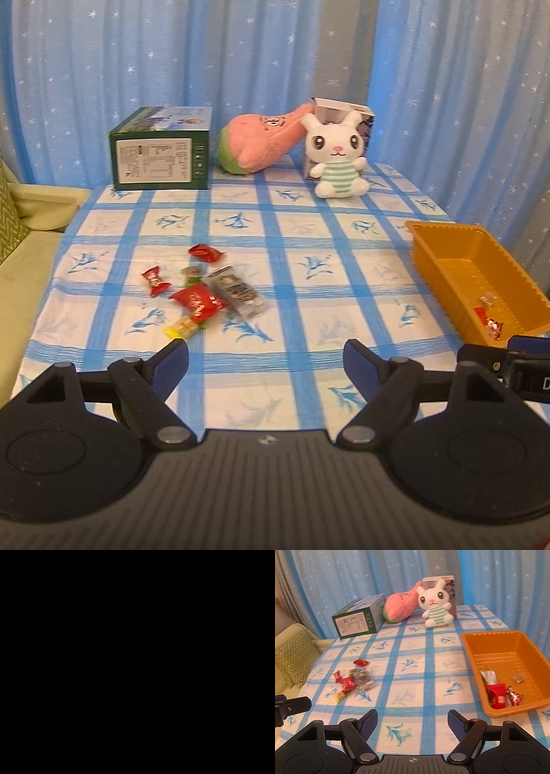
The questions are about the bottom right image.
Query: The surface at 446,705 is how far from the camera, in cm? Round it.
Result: 33 centimetres.
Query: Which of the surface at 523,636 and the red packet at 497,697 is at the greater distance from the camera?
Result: The surface at 523,636.
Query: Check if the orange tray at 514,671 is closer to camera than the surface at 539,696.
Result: No.
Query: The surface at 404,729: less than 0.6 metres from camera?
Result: Yes.
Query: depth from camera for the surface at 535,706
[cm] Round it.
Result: 20 centimetres.
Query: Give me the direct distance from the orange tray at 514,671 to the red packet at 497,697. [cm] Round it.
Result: 15 centimetres.
